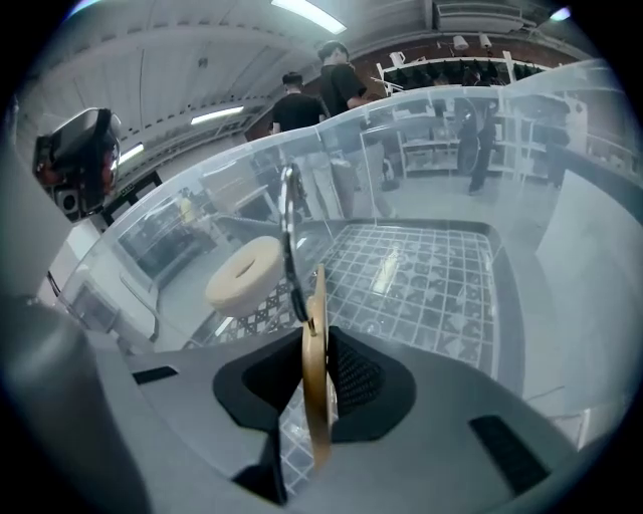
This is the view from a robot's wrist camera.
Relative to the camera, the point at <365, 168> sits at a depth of 12.7 in.
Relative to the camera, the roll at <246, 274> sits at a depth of 12.4 in.
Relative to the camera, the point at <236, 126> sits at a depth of 134.4 in.
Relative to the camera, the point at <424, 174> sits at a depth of 9.9 in.
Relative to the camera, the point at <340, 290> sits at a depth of 11.8 in.
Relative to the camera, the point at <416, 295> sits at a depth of 8.9 in.
